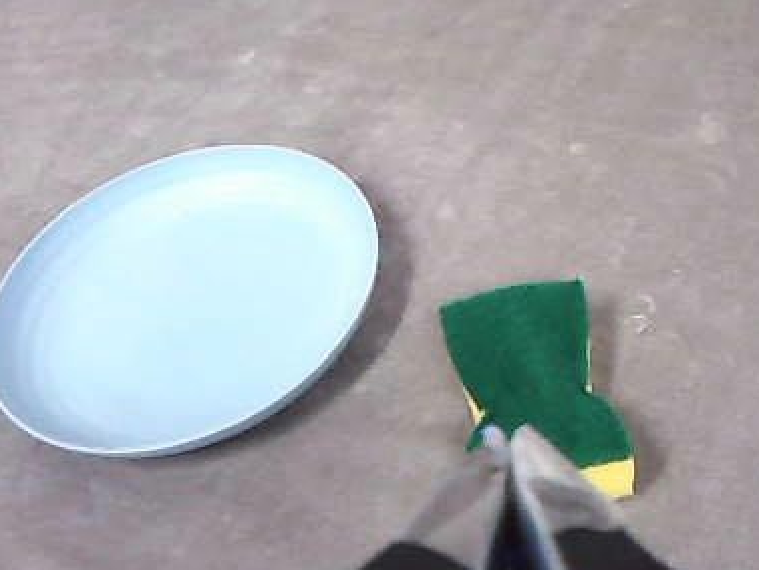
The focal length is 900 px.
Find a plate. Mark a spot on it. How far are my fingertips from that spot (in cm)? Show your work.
Where the fingertips would meet: pixel (510, 458), depth: about 13.4 cm
Plate: pixel (184, 297), depth: about 47.9 cm
Ahead = object depth - fingertip depth = 47.9 - 13.4 = 34.5 cm
Right of the fingertips: about -17.2 cm
Down from the fingertips: about -1.9 cm
Total distance = sqrt(ahead^2 + right^2 + down^2) = sqrt(34.5^2 + (-17.2)^2 + (-1.9)^2) = 38.6 cm
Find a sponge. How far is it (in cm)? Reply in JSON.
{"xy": [534, 369], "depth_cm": 38.5}
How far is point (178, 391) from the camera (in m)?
0.438
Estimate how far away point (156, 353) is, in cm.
45.6
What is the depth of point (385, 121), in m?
0.558
